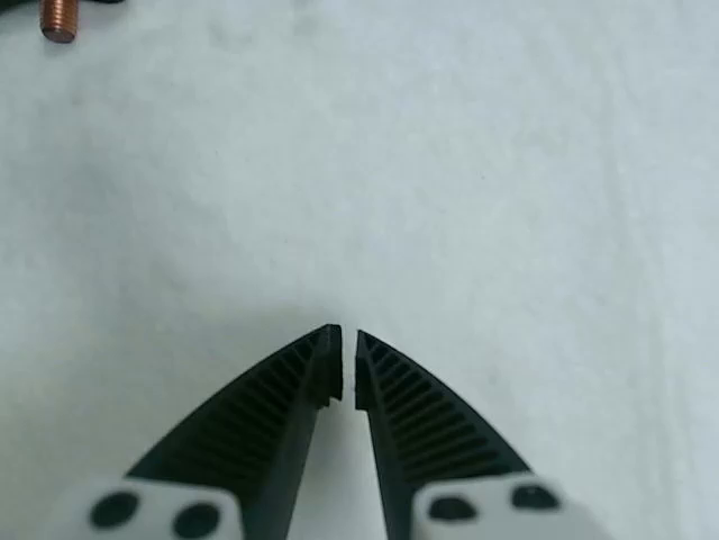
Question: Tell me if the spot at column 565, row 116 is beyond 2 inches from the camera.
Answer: Yep.

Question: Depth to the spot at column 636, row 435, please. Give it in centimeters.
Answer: I'd say 13.3 centimeters.

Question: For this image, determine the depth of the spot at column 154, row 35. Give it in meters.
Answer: Roughly 0.152 meters.

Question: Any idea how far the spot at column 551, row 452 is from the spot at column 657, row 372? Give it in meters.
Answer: 0.035 meters

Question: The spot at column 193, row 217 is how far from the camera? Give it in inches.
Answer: Close to 5.6 inches.

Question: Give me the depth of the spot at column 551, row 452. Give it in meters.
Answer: About 0.134 meters from the camera.

